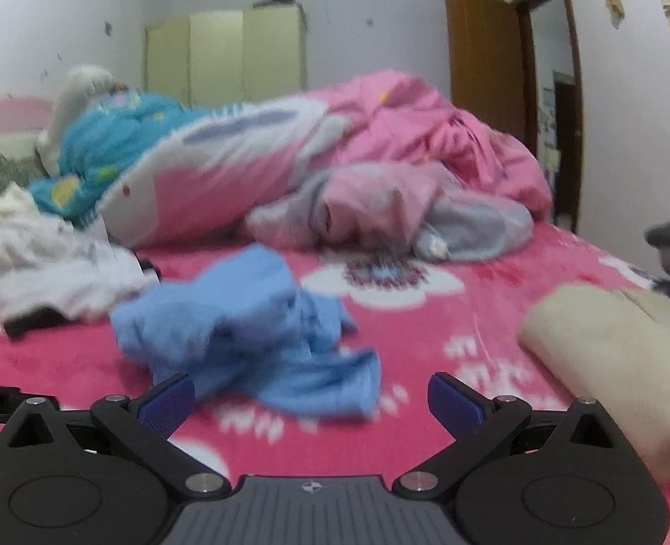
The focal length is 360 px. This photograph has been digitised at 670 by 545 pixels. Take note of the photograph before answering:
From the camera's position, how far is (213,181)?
0.642 meters

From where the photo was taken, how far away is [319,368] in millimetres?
279

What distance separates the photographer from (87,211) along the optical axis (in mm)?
672

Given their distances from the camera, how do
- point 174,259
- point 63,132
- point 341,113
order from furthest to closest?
point 63,132 > point 341,113 > point 174,259

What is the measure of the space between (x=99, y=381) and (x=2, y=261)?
0.356 meters

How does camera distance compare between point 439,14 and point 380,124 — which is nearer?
point 380,124

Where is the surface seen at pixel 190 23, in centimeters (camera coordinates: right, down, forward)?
(-87.8, -158.4, 179.7)

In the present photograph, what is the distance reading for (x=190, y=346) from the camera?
0.761ft

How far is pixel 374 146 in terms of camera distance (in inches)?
31.15

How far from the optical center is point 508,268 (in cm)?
58.2

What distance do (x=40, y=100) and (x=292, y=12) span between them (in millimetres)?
1528

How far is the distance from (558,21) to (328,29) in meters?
1.699

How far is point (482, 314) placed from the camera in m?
0.417

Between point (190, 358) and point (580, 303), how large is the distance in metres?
0.339

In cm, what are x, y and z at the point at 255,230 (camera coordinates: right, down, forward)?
(-15.0, -8.0, 68.7)

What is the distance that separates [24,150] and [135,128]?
726mm

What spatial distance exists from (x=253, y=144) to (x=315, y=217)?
0.203 meters

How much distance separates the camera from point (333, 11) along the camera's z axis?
2174mm

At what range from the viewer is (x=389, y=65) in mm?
2290

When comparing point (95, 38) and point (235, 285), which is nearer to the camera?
point (235, 285)

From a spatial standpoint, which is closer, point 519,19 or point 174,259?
point 174,259

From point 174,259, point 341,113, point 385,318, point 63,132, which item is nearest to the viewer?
point 385,318

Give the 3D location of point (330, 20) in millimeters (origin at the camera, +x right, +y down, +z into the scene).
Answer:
(-2, -1818, 2202)
